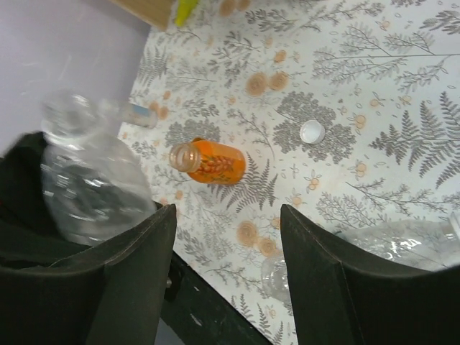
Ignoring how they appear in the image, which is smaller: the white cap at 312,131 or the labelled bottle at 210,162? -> white cap
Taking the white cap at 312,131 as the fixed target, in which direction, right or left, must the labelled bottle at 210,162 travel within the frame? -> right
